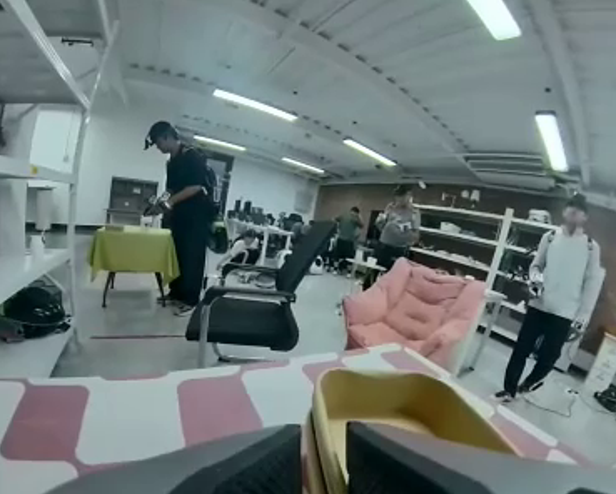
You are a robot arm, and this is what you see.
Input: which of point column 383, row 120 and point column 156, row 252 does the camera see from farther away
Output: point column 383, row 120
Input: What is the distance between point column 428, row 112 and point column 433, row 184, measured point to point?
Output: 2.14 m
Input: Compared with point column 116, row 231, is point column 433, row 184 farther from the camera?
Output: yep
Input: i need the depth for point column 112, row 391
Output: 0.17 m
